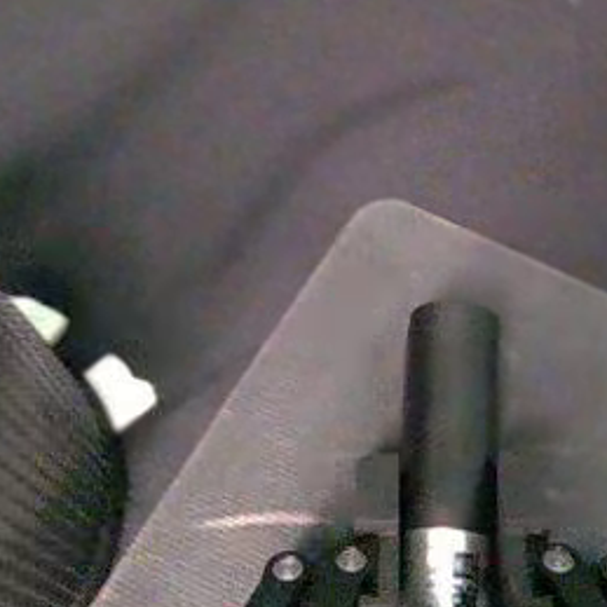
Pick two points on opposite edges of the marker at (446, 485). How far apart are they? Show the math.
Real size ~ 1.6 cm
Opposite edges: (401, 485), (494, 487)
Apparent size = sqrt((494 - 401)**2 + (487 - 485)**2) = 93 px
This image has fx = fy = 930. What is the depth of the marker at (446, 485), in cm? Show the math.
Depth = focal length * real size / apparent size = 930 * 1.6 / 93 = 16.0 cm
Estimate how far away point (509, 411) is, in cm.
19.6
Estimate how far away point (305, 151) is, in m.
0.23
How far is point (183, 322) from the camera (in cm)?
20.8
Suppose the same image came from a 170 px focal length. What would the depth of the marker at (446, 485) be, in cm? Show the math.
Depth = focal length * real size / apparent size = 170 * 1.6 / 93 = 2.9 cm
